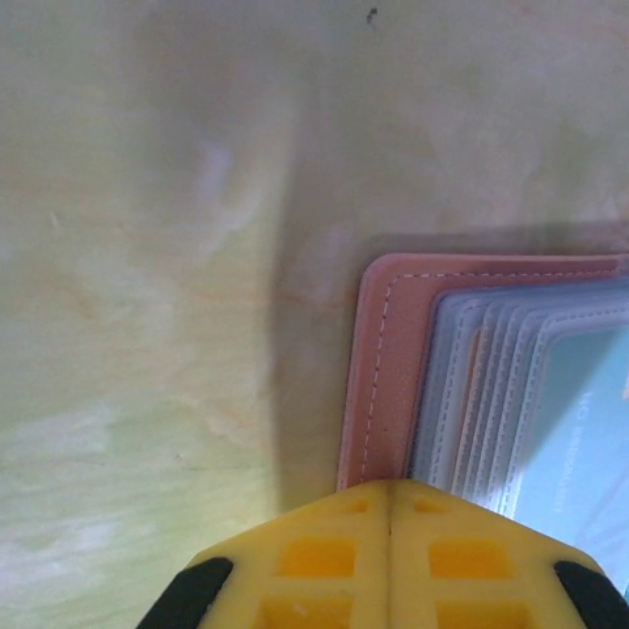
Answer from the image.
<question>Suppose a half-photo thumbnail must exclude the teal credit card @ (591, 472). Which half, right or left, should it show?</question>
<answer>Left.</answer>
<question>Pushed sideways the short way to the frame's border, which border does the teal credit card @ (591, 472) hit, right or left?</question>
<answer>Right.</answer>
